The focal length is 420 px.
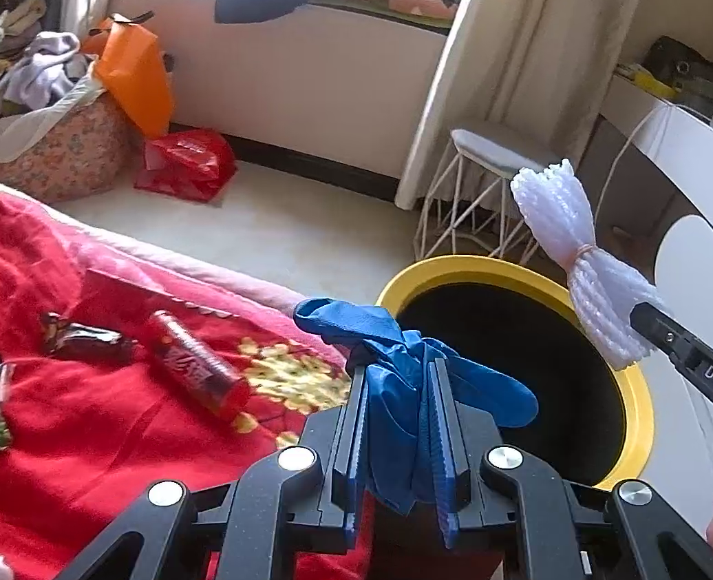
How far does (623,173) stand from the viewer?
3.808ft

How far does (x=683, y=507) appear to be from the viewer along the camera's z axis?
40.7cm

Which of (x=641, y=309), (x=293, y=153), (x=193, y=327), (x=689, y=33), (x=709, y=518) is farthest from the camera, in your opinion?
(x=293, y=153)

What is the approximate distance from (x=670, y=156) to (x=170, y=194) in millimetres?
1442

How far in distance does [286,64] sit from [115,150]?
664mm

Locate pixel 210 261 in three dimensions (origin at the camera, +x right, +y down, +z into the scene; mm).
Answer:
(-408, -78, 1138)

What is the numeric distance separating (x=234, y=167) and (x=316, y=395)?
54.69 inches

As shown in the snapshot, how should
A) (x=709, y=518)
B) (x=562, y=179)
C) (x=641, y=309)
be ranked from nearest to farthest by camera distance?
(x=641, y=309) → (x=562, y=179) → (x=709, y=518)

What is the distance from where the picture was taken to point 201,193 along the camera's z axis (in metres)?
1.335

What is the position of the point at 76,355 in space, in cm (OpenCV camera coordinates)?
(-20.8, 4.9, 26.2)

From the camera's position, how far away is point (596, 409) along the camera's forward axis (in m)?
0.365

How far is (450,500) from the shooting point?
7.1 cm

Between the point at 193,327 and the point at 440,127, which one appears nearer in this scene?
the point at 193,327

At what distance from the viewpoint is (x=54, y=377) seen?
0.235 m

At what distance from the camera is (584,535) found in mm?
62

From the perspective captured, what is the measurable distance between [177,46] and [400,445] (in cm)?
167.7

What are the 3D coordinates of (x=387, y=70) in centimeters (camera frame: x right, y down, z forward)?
(8.8, -71.0, 124.6)

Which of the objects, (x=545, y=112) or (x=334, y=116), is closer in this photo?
(x=545, y=112)

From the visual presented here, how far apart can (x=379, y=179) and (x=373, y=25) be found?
558mm

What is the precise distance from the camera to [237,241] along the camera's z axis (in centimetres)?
122.3

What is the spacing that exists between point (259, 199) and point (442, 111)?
2.243ft

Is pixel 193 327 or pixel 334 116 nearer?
pixel 193 327

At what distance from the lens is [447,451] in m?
0.082
